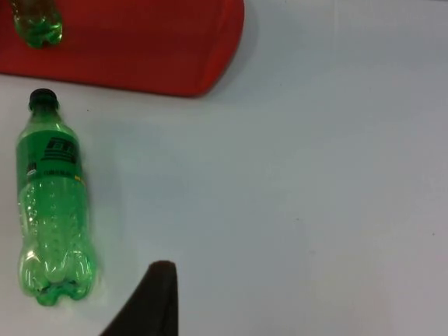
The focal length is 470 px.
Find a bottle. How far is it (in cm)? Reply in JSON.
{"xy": [57, 256], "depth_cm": 38.9}
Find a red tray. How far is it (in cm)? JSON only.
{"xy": [145, 32], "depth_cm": 65.4}
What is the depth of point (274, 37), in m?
0.65
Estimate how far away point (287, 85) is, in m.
0.59
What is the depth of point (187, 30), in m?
0.66
